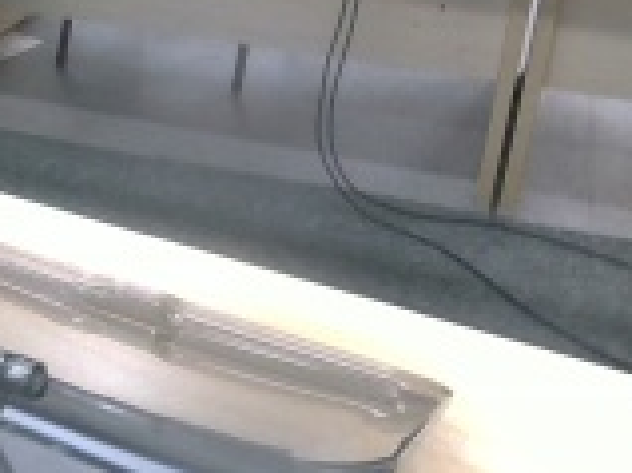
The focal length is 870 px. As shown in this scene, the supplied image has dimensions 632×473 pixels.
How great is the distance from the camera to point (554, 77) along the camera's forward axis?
4.376 ft

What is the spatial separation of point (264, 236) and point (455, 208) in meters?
0.328

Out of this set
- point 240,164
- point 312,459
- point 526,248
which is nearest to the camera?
point 312,459

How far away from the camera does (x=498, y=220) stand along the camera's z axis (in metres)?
1.484

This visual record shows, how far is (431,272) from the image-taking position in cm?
137.1

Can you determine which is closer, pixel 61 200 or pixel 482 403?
pixel 482 403

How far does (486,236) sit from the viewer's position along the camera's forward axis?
4.740 feet

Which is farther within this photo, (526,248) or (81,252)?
(526,248)

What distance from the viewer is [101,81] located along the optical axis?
5.944 ft

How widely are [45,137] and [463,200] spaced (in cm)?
78.6

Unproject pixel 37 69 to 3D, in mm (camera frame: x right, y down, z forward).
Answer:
(-623, -374, 1848)

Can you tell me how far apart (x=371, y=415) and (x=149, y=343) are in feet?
0.266

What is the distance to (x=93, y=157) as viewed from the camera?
1581 mm

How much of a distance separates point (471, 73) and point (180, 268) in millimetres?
1079

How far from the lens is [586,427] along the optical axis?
293 millimetres

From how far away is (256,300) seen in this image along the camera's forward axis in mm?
331

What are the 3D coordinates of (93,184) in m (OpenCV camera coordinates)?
(-0.400, -0.092, 1.512)

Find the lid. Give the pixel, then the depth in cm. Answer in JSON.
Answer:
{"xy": [180, 375], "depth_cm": 29.7}
